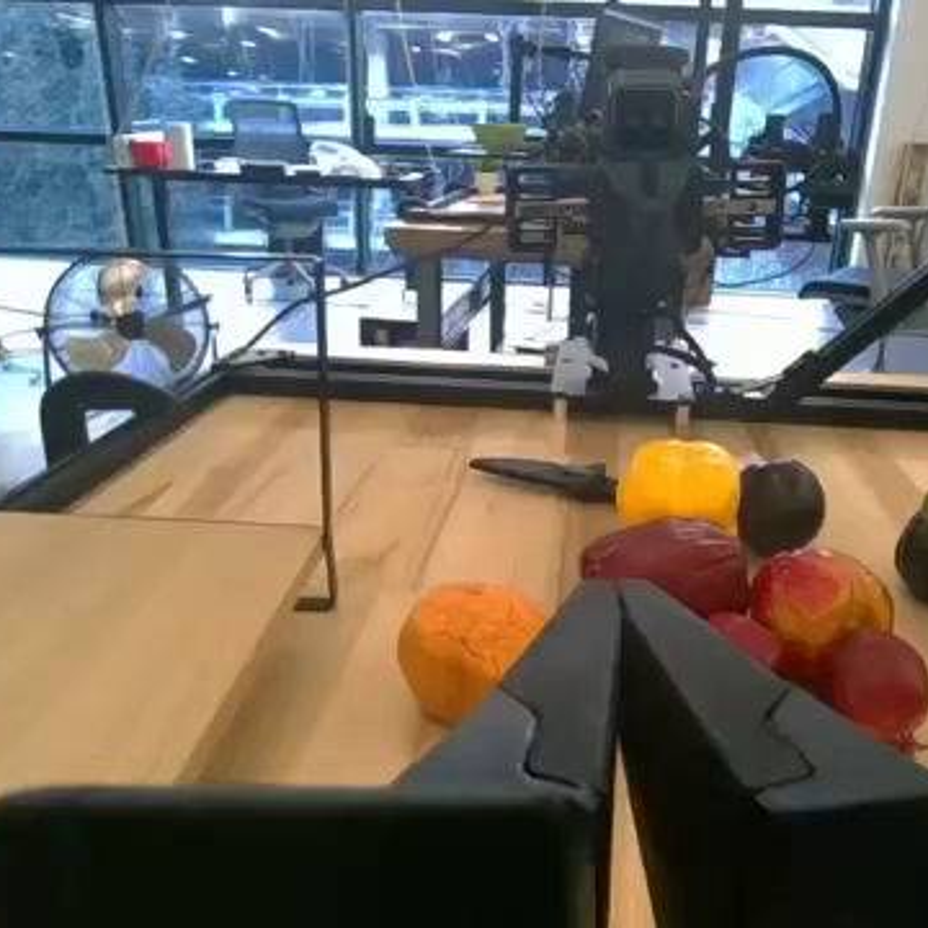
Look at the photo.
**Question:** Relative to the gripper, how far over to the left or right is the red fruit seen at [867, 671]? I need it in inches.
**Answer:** Something like 4.7 inches to the right.

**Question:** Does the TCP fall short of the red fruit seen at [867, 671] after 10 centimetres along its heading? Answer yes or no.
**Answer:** yes

